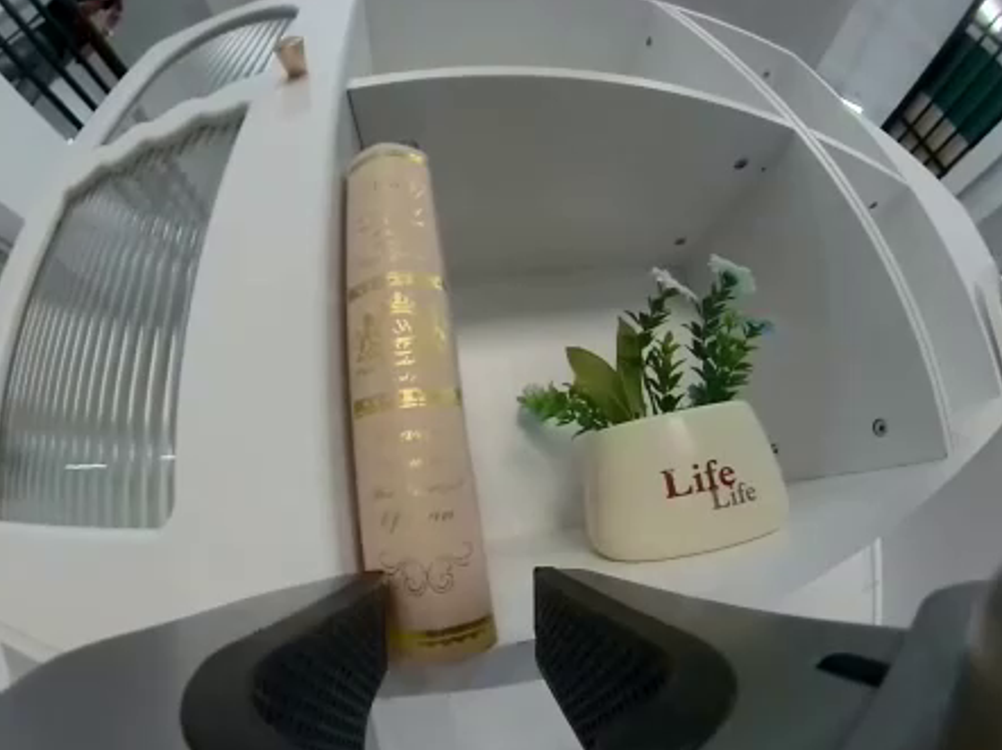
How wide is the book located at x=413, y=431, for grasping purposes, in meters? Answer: 0.039 m
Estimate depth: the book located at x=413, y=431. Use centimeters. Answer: 10.9 cm
